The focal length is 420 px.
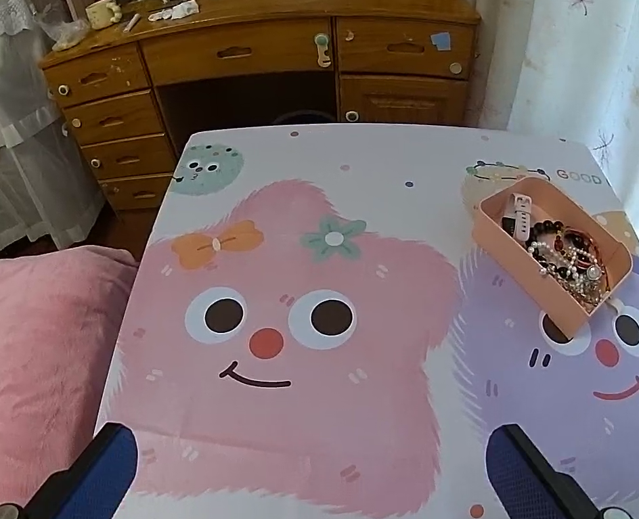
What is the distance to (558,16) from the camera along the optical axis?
50.0cm

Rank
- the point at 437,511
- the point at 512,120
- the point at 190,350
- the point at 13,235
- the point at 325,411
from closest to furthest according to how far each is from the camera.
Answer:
1. the point at 437,511
2. the point at 325,411
3. the point at 190,350
4. the point at 512,120
5. the point at 13,235

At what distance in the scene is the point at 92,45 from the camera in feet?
2.943

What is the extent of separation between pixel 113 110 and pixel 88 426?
90.8cm

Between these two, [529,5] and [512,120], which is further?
[512,120]

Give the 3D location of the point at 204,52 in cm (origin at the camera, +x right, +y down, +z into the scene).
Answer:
(-28.4, -53.3, 93.8)

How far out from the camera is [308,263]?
0.462m

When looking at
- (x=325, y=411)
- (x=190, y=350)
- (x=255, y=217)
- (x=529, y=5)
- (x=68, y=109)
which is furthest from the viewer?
(x=68, y=109)

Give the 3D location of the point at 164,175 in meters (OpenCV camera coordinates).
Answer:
(-0.495, -0.280, 1.263)

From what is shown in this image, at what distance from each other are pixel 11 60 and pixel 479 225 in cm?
131.9

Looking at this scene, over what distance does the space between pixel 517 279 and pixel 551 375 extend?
0.376 ft

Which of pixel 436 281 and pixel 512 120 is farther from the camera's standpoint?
pixel 512 120

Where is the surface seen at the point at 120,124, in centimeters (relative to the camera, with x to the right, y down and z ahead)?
(-58.8, -41.9, 110.5)

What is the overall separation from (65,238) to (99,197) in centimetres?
20.9

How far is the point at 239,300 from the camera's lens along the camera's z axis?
0.437 metres

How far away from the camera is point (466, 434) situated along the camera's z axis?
333 mm

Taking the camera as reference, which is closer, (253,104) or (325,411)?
(325,411)

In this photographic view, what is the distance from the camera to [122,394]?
375mm

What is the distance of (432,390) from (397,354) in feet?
0.161

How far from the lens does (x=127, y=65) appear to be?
3.126 feet

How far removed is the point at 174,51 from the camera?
0.932m

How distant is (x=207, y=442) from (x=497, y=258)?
363mm

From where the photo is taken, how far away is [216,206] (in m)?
0.532
